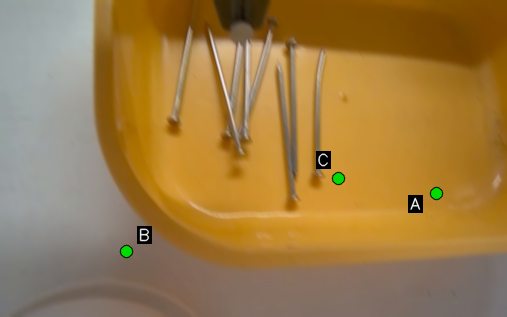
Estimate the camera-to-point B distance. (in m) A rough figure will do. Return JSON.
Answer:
{"estimate_m": 0.14}
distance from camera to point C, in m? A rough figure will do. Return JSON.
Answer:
{"estimate_m": 0.17}
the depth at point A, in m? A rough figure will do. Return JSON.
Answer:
{"estimate_m": 0.18}
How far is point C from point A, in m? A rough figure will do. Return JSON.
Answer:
{"estimate_m": 0.07}
